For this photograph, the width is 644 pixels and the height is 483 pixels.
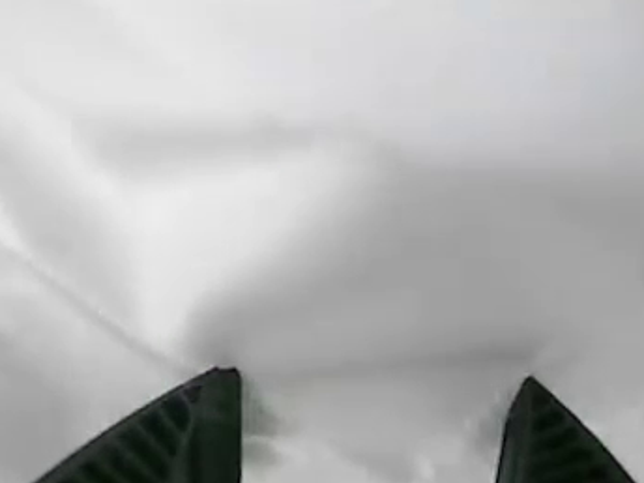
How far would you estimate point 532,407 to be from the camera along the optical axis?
12.0 cm

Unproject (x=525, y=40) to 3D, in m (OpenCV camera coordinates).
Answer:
(0.026, -0.026, 0.110)

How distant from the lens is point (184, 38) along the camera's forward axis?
116mm

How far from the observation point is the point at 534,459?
0.11 meters

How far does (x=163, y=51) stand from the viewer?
0.381 feet

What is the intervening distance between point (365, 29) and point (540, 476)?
2.43 inches

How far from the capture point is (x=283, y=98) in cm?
11.6

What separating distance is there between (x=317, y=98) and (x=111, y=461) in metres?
0.06

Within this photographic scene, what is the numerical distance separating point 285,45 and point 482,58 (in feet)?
0.09

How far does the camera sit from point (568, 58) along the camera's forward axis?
0.11 meters

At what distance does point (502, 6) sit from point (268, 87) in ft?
0.11

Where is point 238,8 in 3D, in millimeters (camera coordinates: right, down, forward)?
(-11, -31, 114)

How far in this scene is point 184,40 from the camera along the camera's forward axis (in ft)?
0.38

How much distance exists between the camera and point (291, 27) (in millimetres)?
115

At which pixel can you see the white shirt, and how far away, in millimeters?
(244, 90), 116 millimeters
